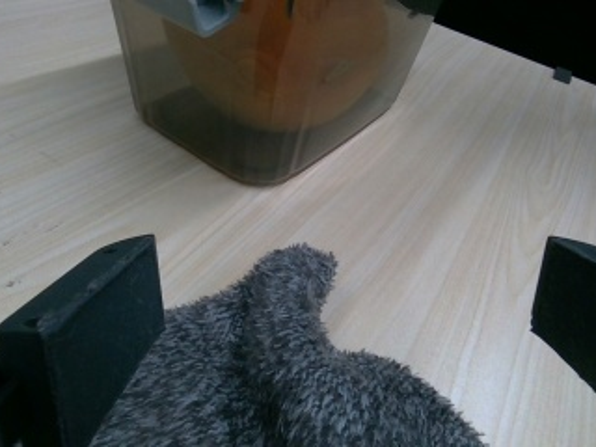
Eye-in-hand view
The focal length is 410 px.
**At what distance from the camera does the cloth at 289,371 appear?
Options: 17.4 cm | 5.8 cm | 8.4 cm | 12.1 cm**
12.1 cm

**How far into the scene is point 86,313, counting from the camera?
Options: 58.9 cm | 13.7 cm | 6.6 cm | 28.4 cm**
6.6 cm

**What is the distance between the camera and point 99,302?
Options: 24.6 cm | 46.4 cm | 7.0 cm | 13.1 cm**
7.0 cm

